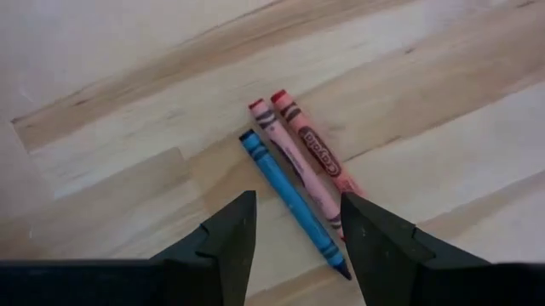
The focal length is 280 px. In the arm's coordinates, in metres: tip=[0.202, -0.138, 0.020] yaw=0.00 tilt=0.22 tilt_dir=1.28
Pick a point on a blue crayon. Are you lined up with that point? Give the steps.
Blue crayon: at (250, 140)
Spot straight below the gripper: (292, 187)
Offset right in the picture ≈ -0.020 m
Offset up in the picture ≈ 0.023 m
Picture right, in the arm's axes = (cos(yaw), sin(yaw)) = (cos(0.00), sin(0.00)) = (1.000, 0.000)
Picture up, in the arm's axes = (-sin(yaw), cos(yaw)) = (0.000, 1.000)
Move = offset right * picture right + offset up * picture up = -0.020 * (1.000, 0.000) + 0.023 * (0.000, 1.000) = (-0.020, 0.023) m
New position = tip + move = (0.202, -0.138) + (-0.020, 0.023) = (0.182, -0.115) m
Distance to move = sqrt((-0.020)^2 + 0.023^2) = 0.030 m
Lined up (within 0.02 m)? 0.030 >= 0.02, so no
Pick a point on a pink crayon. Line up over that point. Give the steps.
Pink crayon: at (261, 111)
Spot straight below the gripper: (292, 187)
Offset right in the picture ≈ -0.014 m
Offset up in the picture ≈ 0.037 m
Picture right, in the arm's axes = (cos(yaw), sin(yaw)) = (cos(0.00), sin(0.00)) = (1.000, 0.000)
Picture up, in the arm's axes = (-sin(yaw), cos(yaw)) = (0.000, 1.000)
Move = offset right * picture right + offset up * picture up = -0.014 * (1.000, 0.000) + 0.037 * (0.000, 1.000) = (-0.014, 0.037) m
New position = tip + move = (0.202, -0.138) + (-0.014, 0.037) = (0.188, -0.101) m
Distance to move = sqrt((-0.014)^2 + 0.037^2) = 0.040 m
Lined up already (within 0.02 m)? 0.040 >= 0.02, so no
